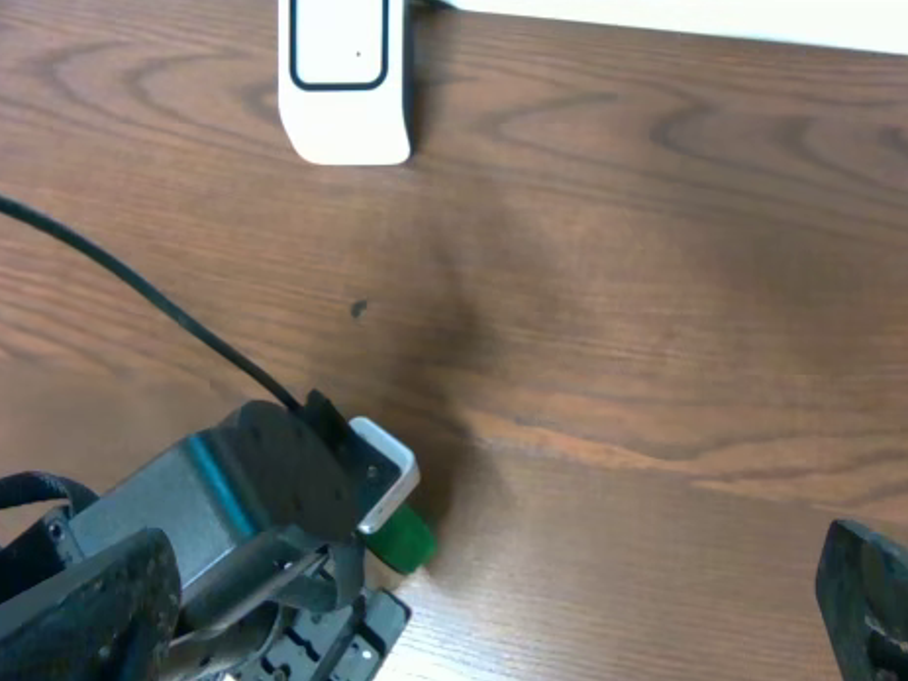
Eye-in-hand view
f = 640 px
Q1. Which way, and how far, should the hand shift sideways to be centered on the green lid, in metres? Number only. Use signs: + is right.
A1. -0.053

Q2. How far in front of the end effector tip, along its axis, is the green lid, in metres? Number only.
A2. 0.224

